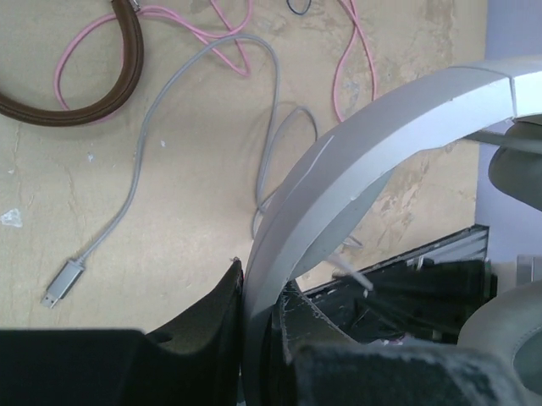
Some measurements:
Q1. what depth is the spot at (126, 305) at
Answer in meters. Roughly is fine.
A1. 0.40

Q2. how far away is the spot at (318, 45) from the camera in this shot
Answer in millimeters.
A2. 473

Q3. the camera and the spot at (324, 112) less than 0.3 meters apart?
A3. No

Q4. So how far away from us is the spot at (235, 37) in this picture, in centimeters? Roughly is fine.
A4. 41

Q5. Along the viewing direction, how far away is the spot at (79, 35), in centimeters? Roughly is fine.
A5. 33

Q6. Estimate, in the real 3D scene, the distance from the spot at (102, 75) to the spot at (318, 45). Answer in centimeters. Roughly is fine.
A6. 27

